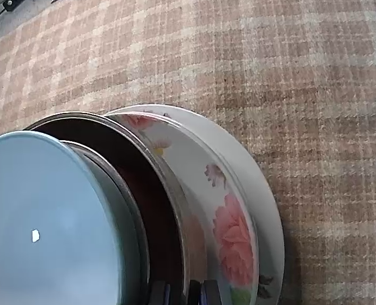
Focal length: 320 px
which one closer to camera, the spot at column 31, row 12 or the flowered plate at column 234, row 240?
the flowered plate at column 234, row 240
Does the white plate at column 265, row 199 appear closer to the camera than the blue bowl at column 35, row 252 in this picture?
no
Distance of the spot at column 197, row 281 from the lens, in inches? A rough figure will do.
5 inches
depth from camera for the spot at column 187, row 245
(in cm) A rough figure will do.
12 centimetres
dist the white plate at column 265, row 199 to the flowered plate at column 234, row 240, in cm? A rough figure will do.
3 centimetres
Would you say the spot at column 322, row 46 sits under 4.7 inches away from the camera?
no
